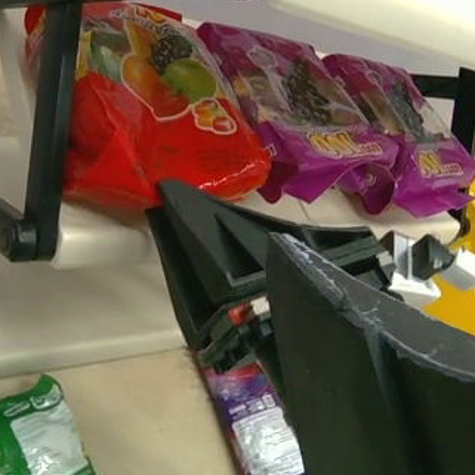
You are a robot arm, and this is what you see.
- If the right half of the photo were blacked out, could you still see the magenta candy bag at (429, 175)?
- no
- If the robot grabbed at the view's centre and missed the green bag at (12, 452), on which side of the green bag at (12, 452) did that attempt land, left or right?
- right
